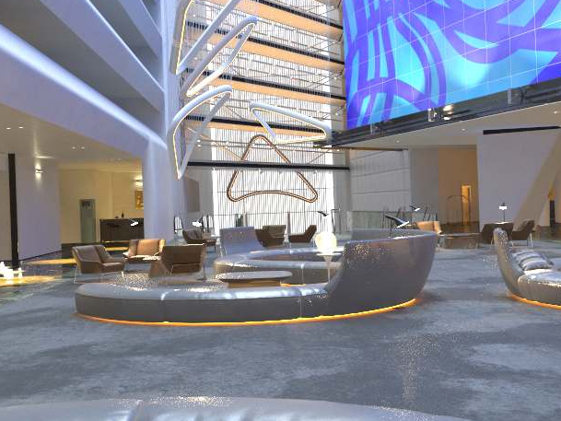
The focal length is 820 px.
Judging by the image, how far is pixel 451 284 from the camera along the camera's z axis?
14.2 meters

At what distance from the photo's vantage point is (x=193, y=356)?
818 centimetres

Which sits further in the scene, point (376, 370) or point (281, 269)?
point (281, 269)

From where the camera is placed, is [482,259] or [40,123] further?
[482,259]

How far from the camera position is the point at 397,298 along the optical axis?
36.6 feet

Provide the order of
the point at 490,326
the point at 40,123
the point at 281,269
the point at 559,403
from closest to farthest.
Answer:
the point at 559,403 < the point at 490,326 < the point at 281,269 < the point at 40,123

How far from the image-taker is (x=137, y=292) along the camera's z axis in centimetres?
1068

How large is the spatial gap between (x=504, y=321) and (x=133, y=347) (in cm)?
438

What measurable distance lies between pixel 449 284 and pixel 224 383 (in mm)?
8023

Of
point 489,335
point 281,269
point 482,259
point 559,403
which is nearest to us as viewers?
point 559,403

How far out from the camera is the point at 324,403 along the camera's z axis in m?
4.41

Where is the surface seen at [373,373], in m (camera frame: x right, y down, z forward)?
(0.80, 1.41, 7.13)

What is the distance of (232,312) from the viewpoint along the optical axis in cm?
1019

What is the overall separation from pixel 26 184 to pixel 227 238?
11.2m

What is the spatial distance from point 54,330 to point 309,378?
4527 mm

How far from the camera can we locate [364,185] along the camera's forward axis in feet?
184

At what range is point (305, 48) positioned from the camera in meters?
55.2

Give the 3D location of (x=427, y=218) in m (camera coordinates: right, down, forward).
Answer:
(7.39, 0.41, 41.41)

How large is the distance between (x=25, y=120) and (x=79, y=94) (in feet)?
8.04

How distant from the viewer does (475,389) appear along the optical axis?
645 cm

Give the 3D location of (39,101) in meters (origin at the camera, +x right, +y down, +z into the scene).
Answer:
(-4.85, -2.18, 16.18)

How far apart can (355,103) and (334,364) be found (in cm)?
3339

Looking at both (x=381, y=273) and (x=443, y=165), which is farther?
(x=443, y=165)
